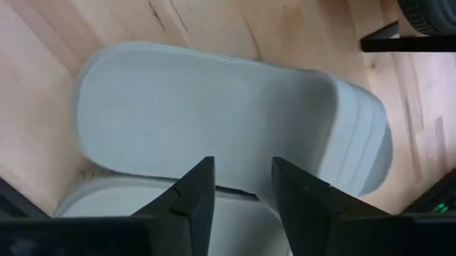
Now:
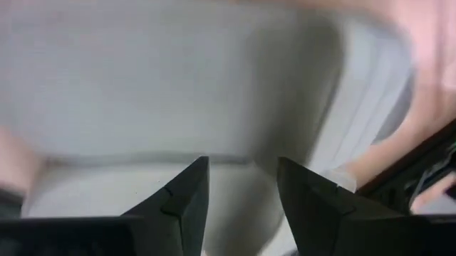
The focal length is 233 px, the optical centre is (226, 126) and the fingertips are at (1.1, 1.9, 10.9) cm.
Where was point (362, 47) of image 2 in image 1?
[349, 97]
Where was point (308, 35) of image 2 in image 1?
[308, 90]
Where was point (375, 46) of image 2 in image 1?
[359, 98]
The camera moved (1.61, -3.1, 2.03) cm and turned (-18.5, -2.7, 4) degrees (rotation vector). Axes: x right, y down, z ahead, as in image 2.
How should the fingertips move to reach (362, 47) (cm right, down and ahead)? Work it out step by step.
In image 1: (349, 97)
Lens distortion: small
With the camera's turn undone = (349, 97) rotated by (18.5, 2.7, -4) degrees = (372, 2)
Parallax in y = 2 - 47 = -45 px
Pixels from centre = 2 - 126 = -124 px
Depth = (focal length · move down - pixels from centre · move ahead) / parallax = (233 · (-3.1) - (-124) · 2.03) / (-45) = (-722.3 - (-251.72)) / (-45) = -470.58 / (-45) = 10.5 cm
Right of the camera = (x - centre x) · depth / focal length = (362 - 226) · 10.5 / 233 = 6.1 cm
Down from the camera = (y - centre y) · depth / focal length = (47 - 126) · 10.5 / 233 = -3.6 cm
Offset = (right, down, depth) - fingertips = (6.1, -3.6, 10.5) - (1.1, 1.9, 10.9) = (5.0, -5.5, -0.4) cm
If I closed now, would that point be between the fingertips? no
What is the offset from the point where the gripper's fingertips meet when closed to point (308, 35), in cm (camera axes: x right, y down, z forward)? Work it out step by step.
In image 1: (308, 90)
Lens distortion: small
With the camera's turn undone = (308, 90) rotated by (18.5, 2.7, -4) degrees = (325, -3)
Parallax in y = -3 - 35 = -38 px
Pixels from centre = -3 - 126 = -129 px
Depth = (focal length · move down - pixels from centre · move ahead) / parallax = (233 · (-3.1) - (-129) · 2.03) / (-38) = (-722.3 - (-261.87)) / (-38) = -460.43 / (-38) = 12.1 cm
Right of the camera = (x - centre x) · depth / focal length = (308 - 226) · 12.1 / 233 = 4.3 cm
Down from the camera = (y - centre y) · depth / focal length = (35 - 126) · 12.1 / 233 = -4.7 cm
Offset = (right, down, depth) - fingertips = (4.3, -4.7, 12.1) - (1.1, 1.9, 10.9) = (3.2, -6.6, 1.2) cm
If I closed now, would that point be between the fingertips? no
